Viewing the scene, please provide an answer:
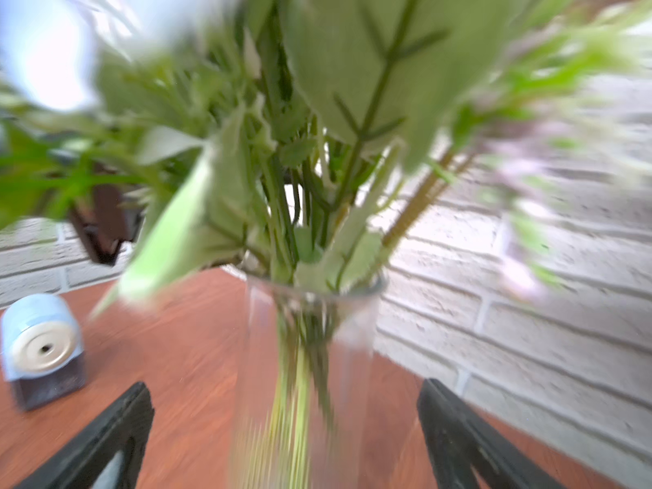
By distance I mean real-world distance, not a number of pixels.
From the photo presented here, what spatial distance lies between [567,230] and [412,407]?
234 mm

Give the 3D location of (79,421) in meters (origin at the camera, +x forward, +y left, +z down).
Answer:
(0.230, 0.233, 0.158)

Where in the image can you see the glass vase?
(311,360)

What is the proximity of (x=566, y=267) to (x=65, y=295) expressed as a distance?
0.680 metres

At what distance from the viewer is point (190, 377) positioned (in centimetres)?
30.2

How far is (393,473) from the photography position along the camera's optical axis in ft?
0.846

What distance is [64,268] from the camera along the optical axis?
459 mm

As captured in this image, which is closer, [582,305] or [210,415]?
[210,415]

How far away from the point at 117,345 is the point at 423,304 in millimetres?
410

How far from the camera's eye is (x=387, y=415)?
31.5 cm

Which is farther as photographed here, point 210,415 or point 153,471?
point 210,415

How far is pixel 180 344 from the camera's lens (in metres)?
0.347

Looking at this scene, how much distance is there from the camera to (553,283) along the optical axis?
325 mm

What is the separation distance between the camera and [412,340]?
0.411 meters

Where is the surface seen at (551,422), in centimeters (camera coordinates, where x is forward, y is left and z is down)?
(34.5, -24.0, 18.0)

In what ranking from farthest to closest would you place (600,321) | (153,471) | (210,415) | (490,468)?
1. (600,321)
2. (210,415)
3. (153,471)
4. (490,468)

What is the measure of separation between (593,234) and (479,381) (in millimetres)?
193

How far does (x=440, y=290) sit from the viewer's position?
38.3 centimetres
